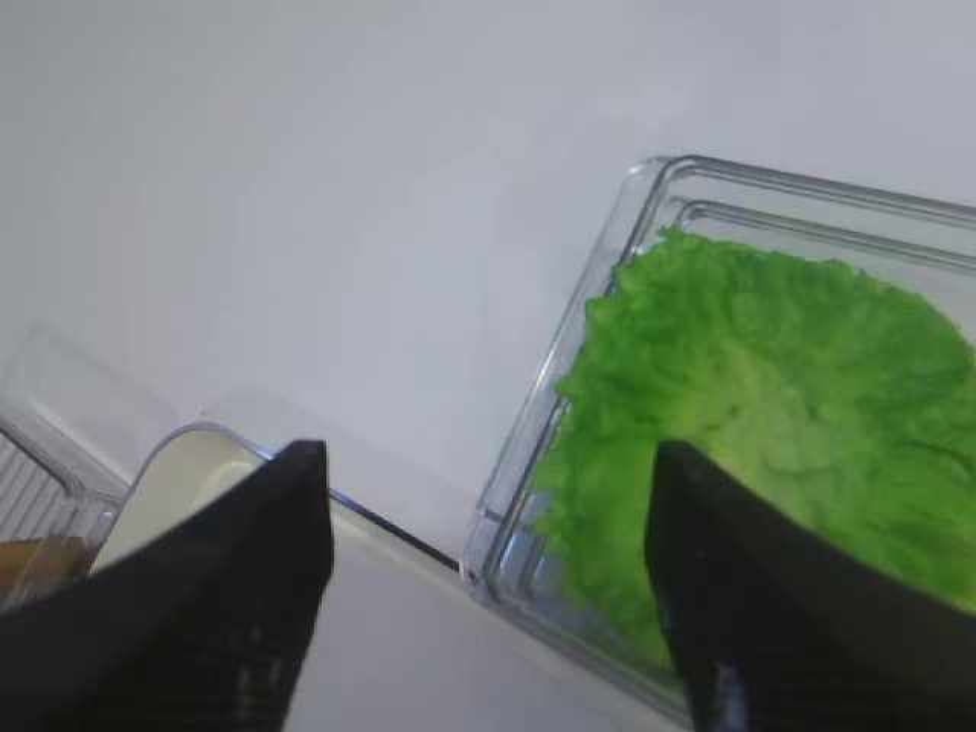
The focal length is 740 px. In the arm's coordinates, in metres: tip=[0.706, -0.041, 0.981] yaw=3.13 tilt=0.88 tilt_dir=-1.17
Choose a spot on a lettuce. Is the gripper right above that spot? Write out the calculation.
Lettuce: pixel (763, 383)
Spot straight below the gripper: (629, 558)
Gap right in the picture ≈ 0.037 m
Gap up in the picture ≈ 0.048 m
Picture right, in the arm's axes = (cos(yaw), sin(yaw)) = (cos(3.13), sin(3.13)) = (-1.000, 0.012)
Picture up, in the arm's axes = (-sin(yaw), cos(yaw)) = (-0.012, -1.000)
Move = gap right × picture right + gap up × picture up = 0.037 × (-1.000, 0.012) + 0.048 × (-0.012, -1.000) = (-0.038, -0.048) m
Target = tip + move = (0.706, -0.041) + (-0.038, -0.048) = (0.668, -0.089) m
Length of the move = √((-0.038)² + (-0.048)²) = 0.061 m
Lined up (within 0.02 m)? 0.061 ≥ 0.02, so no
